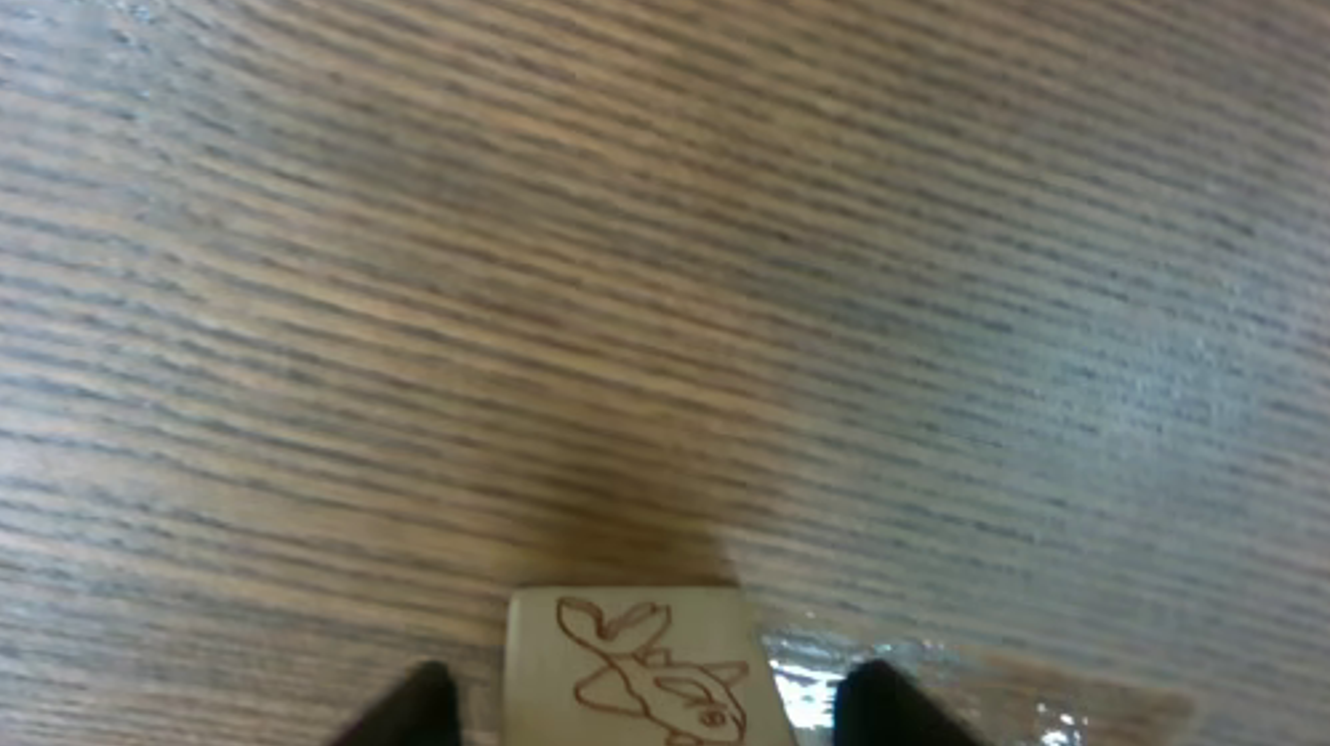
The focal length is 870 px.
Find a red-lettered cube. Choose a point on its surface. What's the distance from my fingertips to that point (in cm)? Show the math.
Where the fingertips would meet: at (655, 707), depth ≈ 9.5 cm
Red-lettered cube: at (638, 680), depth ≈ 9.5 cm
Ahead = object depth - fingertip depth = 9.5 - 9.5 = 0.0 cm
Right of the fingertips ≈ -0.2 cm
Down from the fingertips ≈ -0.3 cm
Total distance = sqrt(ahead^2 + right^2 + down^2) = sqrt(0.0^2 + (-0.2)^2 + (-0.3)^2) = 0.4 cm
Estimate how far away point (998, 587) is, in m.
0.117
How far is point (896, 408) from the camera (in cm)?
10.5
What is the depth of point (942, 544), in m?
0.113
